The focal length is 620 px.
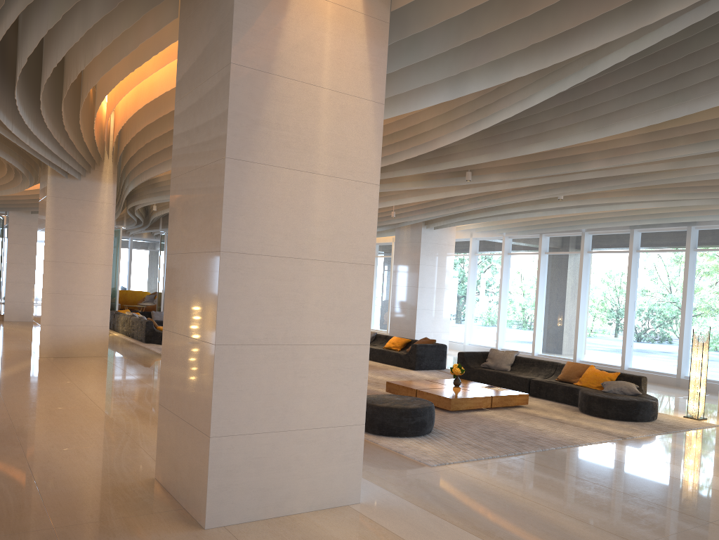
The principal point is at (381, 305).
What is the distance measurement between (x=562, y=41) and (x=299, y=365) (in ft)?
10.3

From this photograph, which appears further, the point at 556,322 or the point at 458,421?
the point at 556,322

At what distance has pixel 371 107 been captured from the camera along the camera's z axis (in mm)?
4772

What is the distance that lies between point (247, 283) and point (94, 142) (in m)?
8.97

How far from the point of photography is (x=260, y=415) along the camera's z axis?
4388mm

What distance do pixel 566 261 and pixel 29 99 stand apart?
1267cm

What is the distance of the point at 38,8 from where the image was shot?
5.27 metres

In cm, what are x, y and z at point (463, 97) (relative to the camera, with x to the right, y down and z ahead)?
(89, -225, 673)

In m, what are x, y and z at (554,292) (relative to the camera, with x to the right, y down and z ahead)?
(4.66, -0.35, 16.74)

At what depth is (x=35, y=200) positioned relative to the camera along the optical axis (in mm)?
18395

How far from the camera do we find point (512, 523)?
4673 mm

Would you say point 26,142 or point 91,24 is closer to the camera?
point 91,24

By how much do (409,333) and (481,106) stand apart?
11.4m

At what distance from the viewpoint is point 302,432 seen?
15.0ft

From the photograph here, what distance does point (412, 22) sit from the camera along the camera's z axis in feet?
16.4

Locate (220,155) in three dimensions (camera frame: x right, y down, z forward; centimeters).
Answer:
(-109, -102, 423)

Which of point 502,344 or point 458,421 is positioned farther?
point 502,344

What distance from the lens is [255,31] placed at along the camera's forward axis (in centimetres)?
421

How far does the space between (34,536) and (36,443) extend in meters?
2.42

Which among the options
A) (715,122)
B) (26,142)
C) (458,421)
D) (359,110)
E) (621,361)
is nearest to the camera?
(359,110)

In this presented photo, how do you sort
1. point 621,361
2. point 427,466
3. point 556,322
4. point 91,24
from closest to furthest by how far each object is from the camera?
1. point 91,24
2. point 427,466
3. point 621,361
4. point 556,322

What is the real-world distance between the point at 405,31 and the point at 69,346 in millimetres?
10163

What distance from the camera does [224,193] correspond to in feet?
13.6
